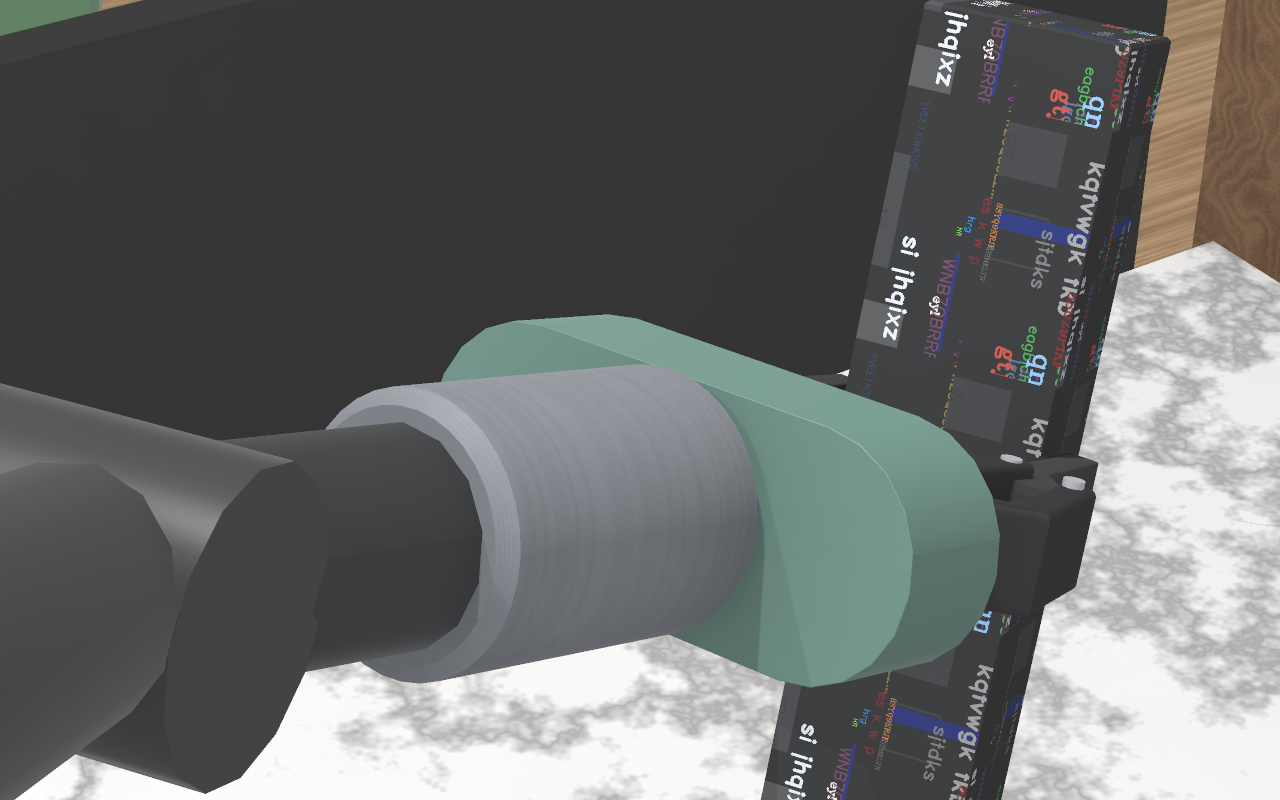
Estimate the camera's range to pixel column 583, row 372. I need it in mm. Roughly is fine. 577 millimetres
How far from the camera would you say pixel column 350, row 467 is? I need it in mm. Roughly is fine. 514 millimetres
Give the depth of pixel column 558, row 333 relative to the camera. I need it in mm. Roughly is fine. 613 millimetres
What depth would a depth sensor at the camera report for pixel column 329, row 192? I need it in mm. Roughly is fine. 1152 millimetres
